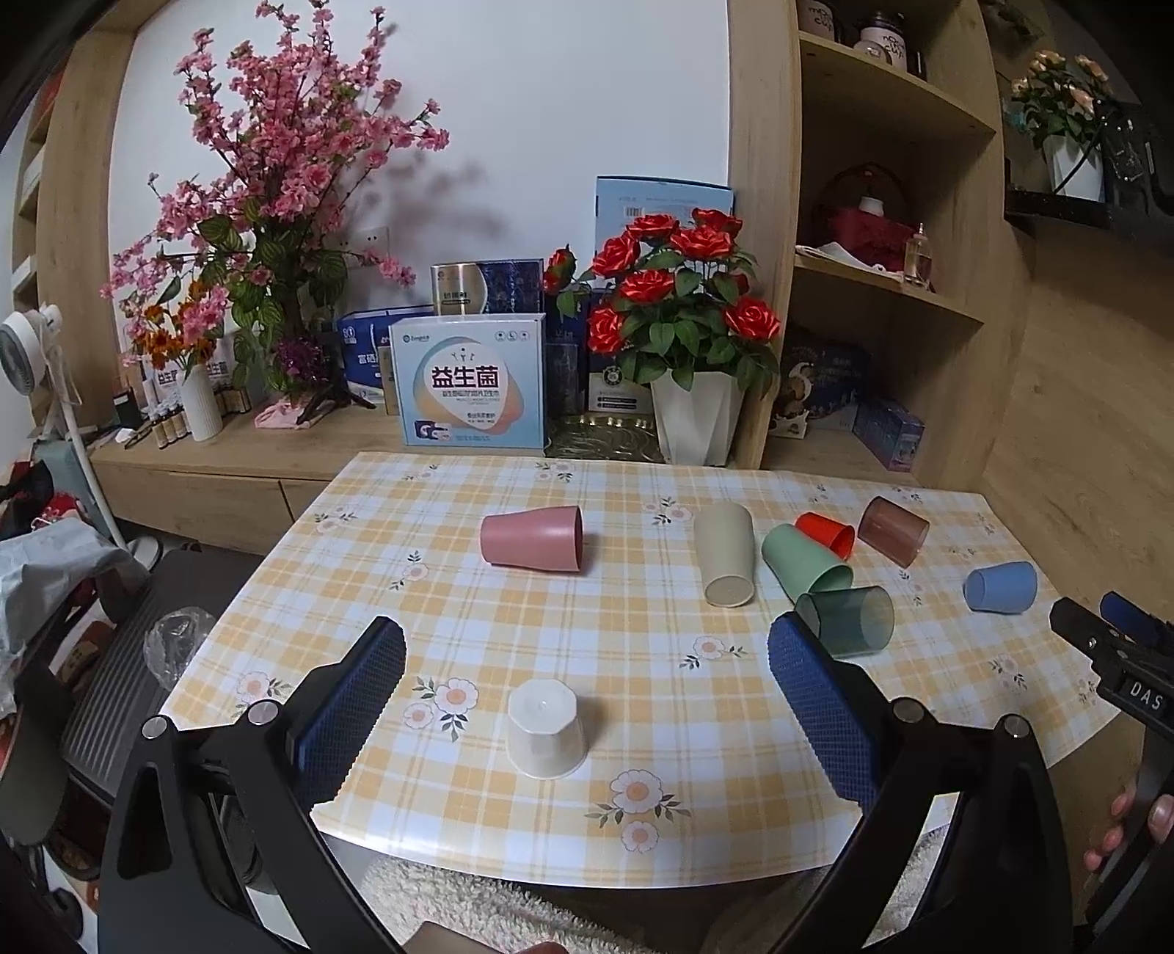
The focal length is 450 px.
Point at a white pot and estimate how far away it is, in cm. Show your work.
Pixel: (695, 422)
Edges: (657, 421), (738, 417)
Span in the image = √((738 − 657)² + (421 − 417)²) = 81 px
Physical span ≈ 13.3 cm
Distance from the camera = focal length × physical span ÷ span in the image = 450 × 13.3 ÷ 81 = 73.9 cm
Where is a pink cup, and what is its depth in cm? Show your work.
Pixel: (544, 538)
Edges: (531, 511), (531, 569)
Span in the image = 569 − 511 = 58 px
Physical span ≈ 6.2 cm
Distance from the camera = focal length × physical span ÷ span in the image = 450 × 6.2 ÷ 58 = 48.1 cm
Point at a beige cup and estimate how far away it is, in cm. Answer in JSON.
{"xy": [723, 528], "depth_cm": 47.1}
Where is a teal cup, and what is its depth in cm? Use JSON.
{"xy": [805, 564], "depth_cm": 42.3}
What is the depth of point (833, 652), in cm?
35.9
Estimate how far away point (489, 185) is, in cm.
81.0
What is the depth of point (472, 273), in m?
0.753
